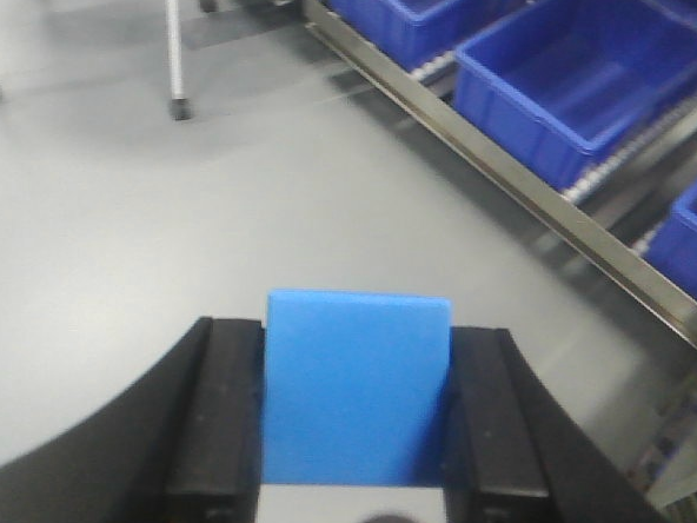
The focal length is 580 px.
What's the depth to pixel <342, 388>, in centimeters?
roughly 10.3 centimeters
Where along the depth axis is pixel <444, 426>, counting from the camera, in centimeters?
roughly 10.6 centimeters
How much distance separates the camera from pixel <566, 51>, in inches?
roughly 79.5 inches
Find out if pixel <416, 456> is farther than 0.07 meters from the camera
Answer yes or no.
yes
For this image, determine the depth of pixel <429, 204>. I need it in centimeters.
roughly 141.2 centimeters
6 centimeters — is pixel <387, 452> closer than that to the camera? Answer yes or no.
no
